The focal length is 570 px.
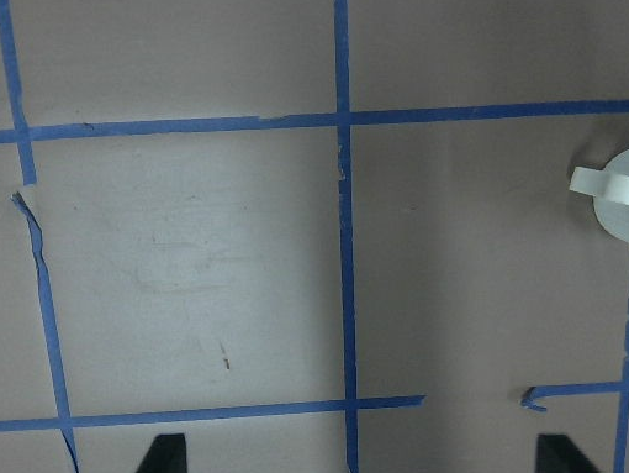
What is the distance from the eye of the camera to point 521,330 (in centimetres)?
48.2

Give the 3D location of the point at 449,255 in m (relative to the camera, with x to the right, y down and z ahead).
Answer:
(0.110, 0.015, 0.465)

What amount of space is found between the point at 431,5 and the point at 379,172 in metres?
0.13

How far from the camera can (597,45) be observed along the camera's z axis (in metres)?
0.43

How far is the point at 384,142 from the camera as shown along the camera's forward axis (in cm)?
44.3

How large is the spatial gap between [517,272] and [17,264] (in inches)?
15.85

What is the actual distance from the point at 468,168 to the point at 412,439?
0.784 feet

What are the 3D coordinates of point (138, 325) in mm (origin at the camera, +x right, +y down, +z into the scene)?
(-144, 73, 466)

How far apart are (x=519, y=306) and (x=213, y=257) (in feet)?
0.84

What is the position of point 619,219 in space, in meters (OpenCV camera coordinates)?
(0.227, -0.013, 0.424)

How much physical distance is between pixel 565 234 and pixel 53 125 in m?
0.41

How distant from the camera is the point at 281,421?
49.0cm

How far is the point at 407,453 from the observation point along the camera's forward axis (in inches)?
19.79

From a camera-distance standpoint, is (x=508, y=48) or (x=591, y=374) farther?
(x=591, y=374)

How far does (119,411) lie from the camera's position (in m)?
0.48

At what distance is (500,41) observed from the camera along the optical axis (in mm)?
431

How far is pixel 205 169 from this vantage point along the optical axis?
0.44m

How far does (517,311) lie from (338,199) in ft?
0.59

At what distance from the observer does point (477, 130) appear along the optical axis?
0.44m

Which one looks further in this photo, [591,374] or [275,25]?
[591,374]
